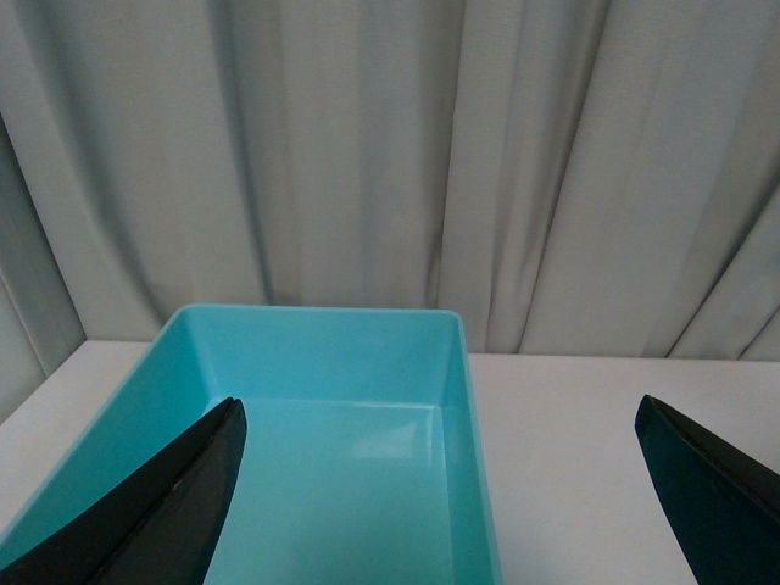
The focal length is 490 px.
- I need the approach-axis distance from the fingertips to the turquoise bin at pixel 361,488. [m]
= 0.178
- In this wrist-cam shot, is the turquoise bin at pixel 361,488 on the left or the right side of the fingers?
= left
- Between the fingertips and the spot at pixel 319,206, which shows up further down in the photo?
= the fingertips
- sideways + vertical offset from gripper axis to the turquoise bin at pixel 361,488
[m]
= left 0.031, then down 0.249
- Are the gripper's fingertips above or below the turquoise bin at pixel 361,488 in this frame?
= above
